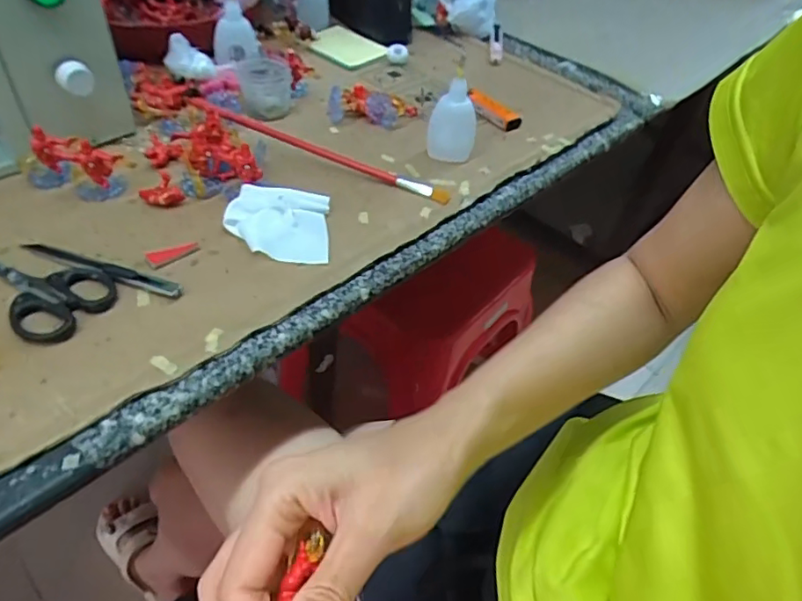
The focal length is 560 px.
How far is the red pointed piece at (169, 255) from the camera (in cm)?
43.2
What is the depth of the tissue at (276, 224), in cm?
45.7
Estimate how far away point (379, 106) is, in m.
0.56
